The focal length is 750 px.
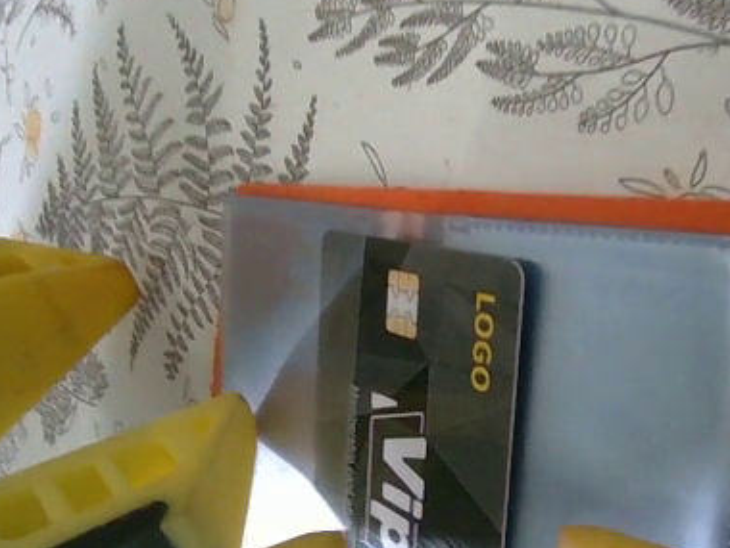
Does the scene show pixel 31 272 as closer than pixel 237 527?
No

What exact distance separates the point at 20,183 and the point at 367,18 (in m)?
0.192

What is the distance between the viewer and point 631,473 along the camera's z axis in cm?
10.2

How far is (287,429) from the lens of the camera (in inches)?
6.54

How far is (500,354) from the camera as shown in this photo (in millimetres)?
116

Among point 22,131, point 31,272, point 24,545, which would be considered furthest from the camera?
point 22,131

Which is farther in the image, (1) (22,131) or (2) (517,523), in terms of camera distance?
(1) (22,131)

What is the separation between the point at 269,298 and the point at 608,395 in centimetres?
8.7

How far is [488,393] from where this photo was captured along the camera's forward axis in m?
0.118

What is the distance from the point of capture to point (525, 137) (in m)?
0.126

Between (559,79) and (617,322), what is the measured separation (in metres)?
0.042

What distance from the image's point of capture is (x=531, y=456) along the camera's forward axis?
11.5 cm

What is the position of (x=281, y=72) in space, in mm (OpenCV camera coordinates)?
(-19, -46, 175)

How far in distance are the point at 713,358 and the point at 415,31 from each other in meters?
0.084

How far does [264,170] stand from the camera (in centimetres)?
18.1

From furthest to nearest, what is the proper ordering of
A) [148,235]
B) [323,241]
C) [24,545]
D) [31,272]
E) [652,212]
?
[148,235] → [31,272] → [323,241] → [24,545] → [652,212]

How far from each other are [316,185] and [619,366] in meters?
0.085

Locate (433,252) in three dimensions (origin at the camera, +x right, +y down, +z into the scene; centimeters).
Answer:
(1.2, -0.4, 12.6)

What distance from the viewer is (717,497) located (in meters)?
0.093

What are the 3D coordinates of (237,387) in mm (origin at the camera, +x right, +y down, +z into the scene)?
(-30, 27, 185)

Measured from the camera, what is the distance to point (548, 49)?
0.400 ft

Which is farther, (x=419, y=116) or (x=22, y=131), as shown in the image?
(x=22, y=131)

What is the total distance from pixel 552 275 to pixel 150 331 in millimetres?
144
